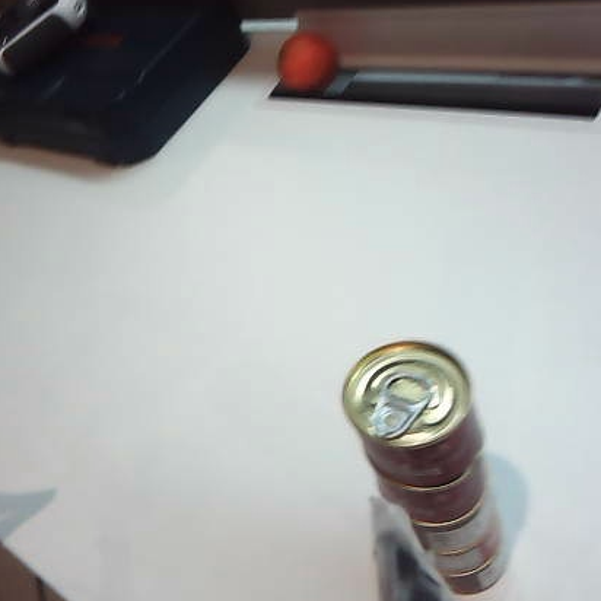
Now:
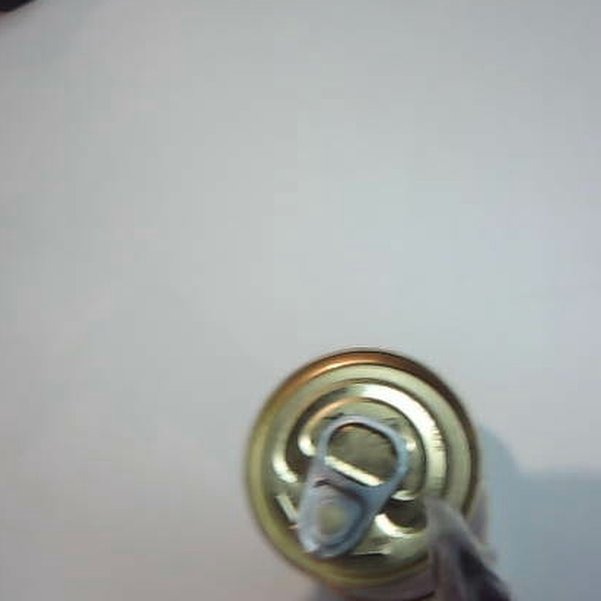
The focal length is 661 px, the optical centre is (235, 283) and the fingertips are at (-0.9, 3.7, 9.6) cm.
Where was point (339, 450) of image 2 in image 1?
[394, 390]
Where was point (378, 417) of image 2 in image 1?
[416, 373]
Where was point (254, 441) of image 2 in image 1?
[347, 385]
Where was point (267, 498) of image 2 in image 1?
[356, 411]
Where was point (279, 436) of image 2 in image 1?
[361, 384]
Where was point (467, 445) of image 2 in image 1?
[465, 385]
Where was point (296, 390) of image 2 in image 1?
[371, 361]
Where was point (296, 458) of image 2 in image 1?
[371, 393]
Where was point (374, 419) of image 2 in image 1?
[414, 374]
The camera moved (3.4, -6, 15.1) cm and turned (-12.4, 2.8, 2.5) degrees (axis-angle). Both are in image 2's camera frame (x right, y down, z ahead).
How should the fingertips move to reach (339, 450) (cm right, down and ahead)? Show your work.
In image 1: (394, 390)
Lens distortion: small
Without the rotation = (394, 390) rotated by (12.4, -2.8, -2.5) degrees = (360, 239)
Parallax in y = 239 - 450 = -211 px
Pixels from centre = 239 - 283 = -44 px
Depth = (focal length × move down - pixels from centre × move ahead) / parallax = (661 × (-6) - (-44) × 15.1) / (-211) = (-3966 - (-664.4)) / (-211) = -3301.6 / (-211) = 15.6 cm
Right of the camera = (x - centre x) × depth / focal length = (339 - 235) × 15.6 / 661 = 2.5 cm
Down from the camera = (y - centre y) × depth / focal length = (450 - 283) × 15.6 / 661 = 3.9 cm
Offset = (right, down, depth) - fingertips = (2.5, 3.9, 15.6) - (-0.9, 3.7, 9.6) = (3.4, 0.2, 6.0) cm
Between the fingers? no
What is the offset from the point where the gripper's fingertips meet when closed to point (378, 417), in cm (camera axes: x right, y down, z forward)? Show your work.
In image 1: (416, 373)
Lens distortion: small
Without the rotation = (416, 373) rotated by (12.4, -2.8, -2.5) degrees = (381, 222)
Parallax in y = 222 - 417 = -195 px
Pixels from centre = 222 - 283 = -61 px
Depth = (focal length × move down - pixels from centre × move ahead) / parallax = (661 × (-6) - (-61) × 15.1) / (-195) = (-3966 - (-921.1)) / (-195) = -3044.9 / (-195) = 15.6 cm
Right of the camera = (x - centre x) × depth / focal length = (378 - 235) × 15.6 / 661 = 3.4 cm
Down from the camera = (y - centre y) × depth / focal length = (417 - 283) × 15.6 / 661 = 3.2 cm
Offset = (right, down, depth) - fingertips = (3.4, 3.2, 15.6) - (-0.9, 3.7, 9.6) = (4.3, -0.5, 6.0) cm
Between the fingers? no
